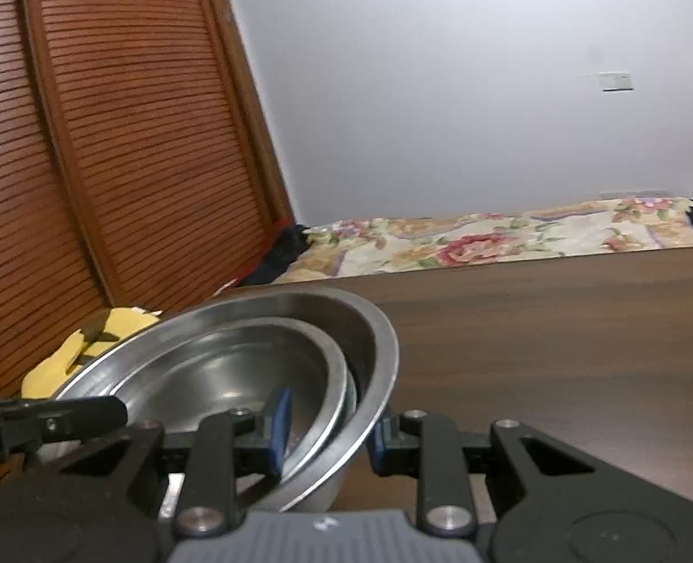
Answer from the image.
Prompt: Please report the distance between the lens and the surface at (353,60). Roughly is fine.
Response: about 2.0 metres

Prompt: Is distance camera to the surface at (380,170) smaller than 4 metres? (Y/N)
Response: Y

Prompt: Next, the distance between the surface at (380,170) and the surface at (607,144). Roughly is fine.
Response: about 1.2 metres

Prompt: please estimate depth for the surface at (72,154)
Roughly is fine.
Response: about 0.8 metres

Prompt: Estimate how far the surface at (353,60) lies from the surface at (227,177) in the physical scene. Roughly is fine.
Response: about 1.2 metres

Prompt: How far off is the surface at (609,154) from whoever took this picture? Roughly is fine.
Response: about 1.7 metres

